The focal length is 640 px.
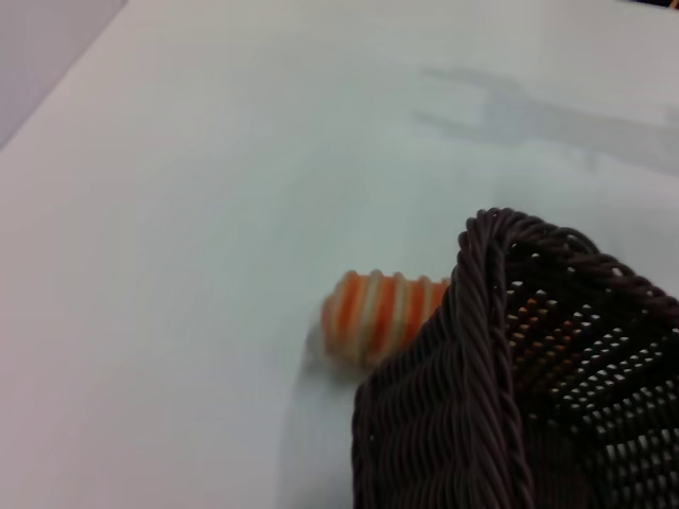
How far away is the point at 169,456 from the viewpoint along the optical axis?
0.982 feet

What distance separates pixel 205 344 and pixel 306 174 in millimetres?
136

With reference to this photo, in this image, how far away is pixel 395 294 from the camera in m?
0.314

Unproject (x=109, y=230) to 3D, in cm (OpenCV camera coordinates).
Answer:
(-13.0, -1.6, 38.0)

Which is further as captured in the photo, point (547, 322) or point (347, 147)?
point (347, 147)

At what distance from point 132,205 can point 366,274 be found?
0.149m

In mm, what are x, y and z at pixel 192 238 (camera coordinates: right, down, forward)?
(-82, -11, 379)

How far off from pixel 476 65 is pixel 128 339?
0.329 metres

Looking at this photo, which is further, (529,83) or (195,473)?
(529,83)

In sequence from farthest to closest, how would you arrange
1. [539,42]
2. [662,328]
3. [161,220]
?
[539,42]
[161,220]
[662,328]

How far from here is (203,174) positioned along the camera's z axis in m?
0.412

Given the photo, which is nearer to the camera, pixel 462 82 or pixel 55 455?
pixel 55 455

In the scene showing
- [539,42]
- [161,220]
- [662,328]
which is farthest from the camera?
[539,42]

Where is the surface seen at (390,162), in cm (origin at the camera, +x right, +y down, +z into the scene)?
(3.9, -6.2, 42.6)

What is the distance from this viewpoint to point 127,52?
0.487 m

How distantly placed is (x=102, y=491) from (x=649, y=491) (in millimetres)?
235

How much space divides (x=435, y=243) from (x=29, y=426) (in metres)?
0.235

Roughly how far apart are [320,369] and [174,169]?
17.1 cm

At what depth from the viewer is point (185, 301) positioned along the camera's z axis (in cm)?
35.2

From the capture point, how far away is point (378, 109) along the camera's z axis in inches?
18.07

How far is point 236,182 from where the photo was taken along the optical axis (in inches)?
16.07

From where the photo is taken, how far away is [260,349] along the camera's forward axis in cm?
33.5

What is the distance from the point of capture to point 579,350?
0.911 feet
